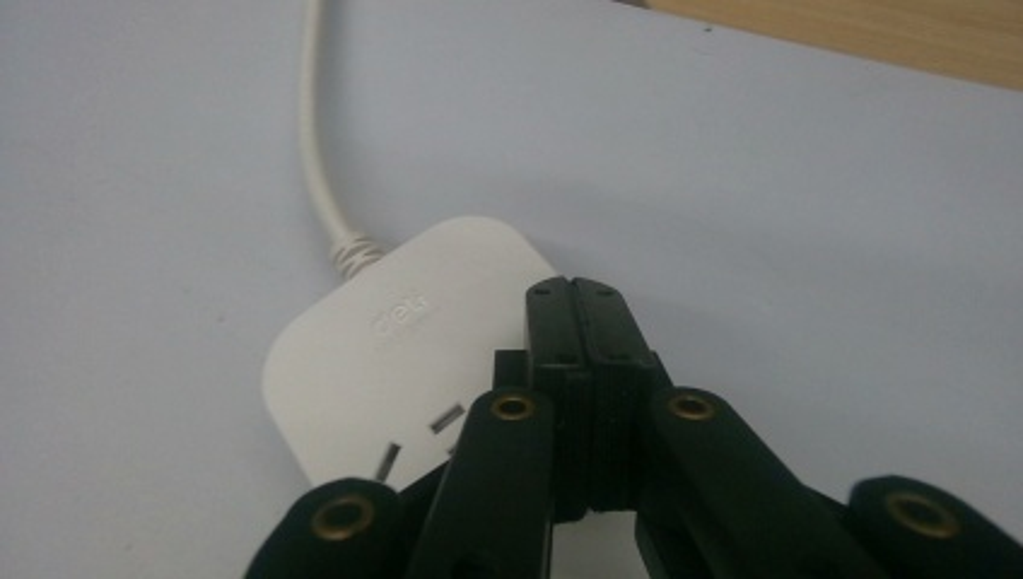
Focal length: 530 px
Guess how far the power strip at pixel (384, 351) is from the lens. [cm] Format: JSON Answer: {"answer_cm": 11.5}
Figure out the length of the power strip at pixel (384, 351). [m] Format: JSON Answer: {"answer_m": 0.068}
